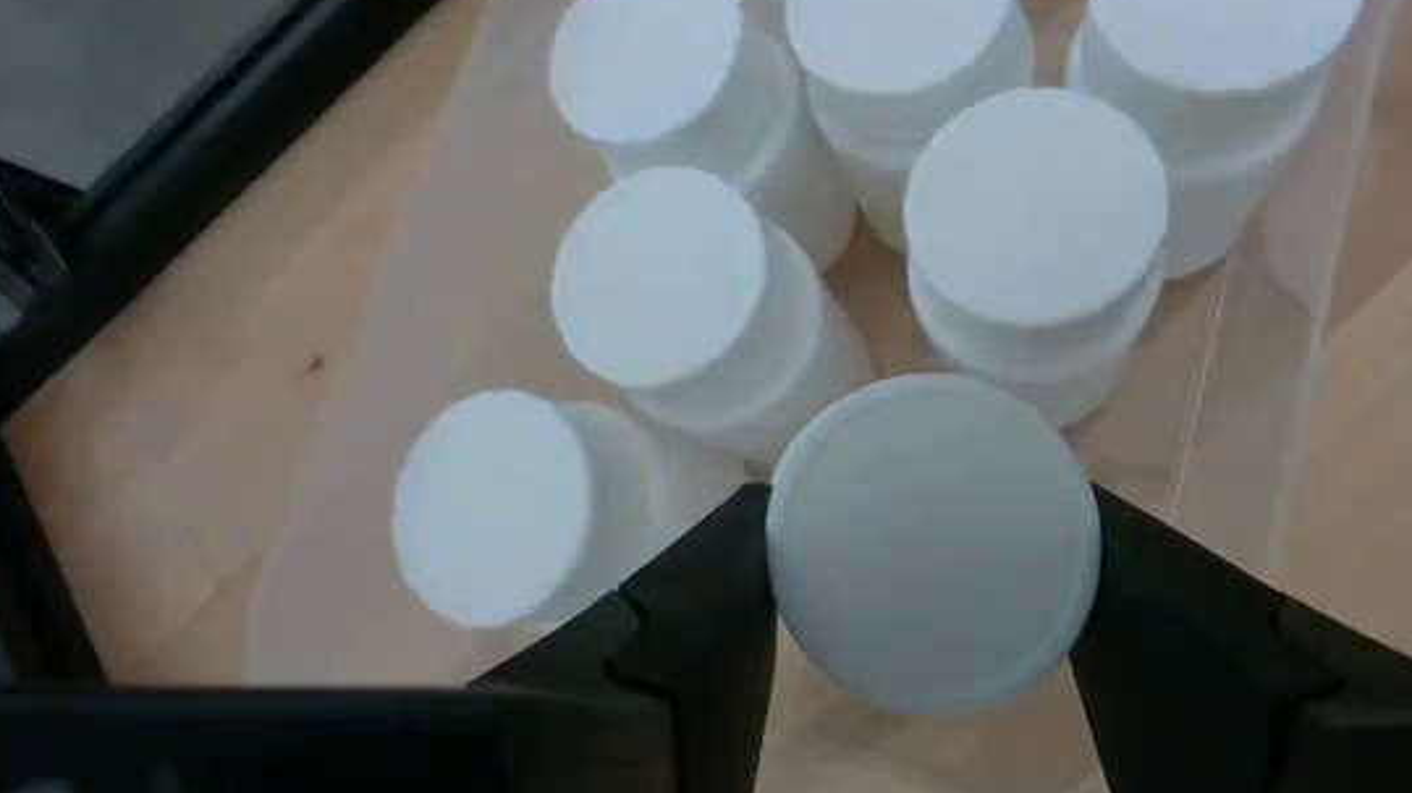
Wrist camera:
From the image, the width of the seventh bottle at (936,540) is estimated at 3.5 centimeters.
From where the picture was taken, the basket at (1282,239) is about 17.9 centimeters away.
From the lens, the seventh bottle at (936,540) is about 9.0 centimeters away.
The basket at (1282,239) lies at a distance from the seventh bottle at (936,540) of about 13.3 centimeters.
